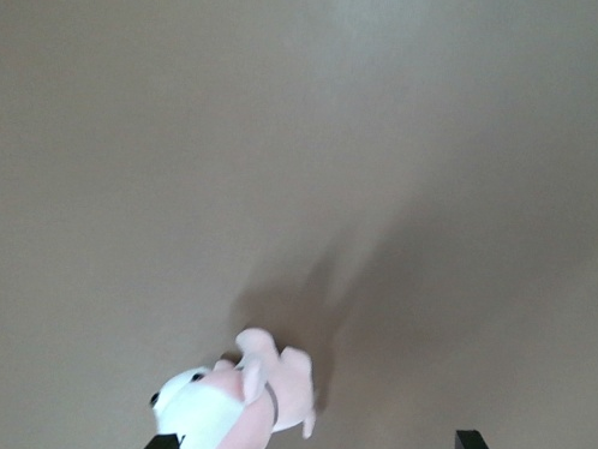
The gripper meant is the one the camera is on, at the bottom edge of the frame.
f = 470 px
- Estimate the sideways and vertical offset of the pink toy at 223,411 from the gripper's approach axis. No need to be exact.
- Move 10 centimetres left and 10 centimetres down.
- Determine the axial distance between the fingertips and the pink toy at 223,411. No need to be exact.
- About 24 centimetres, forward only.
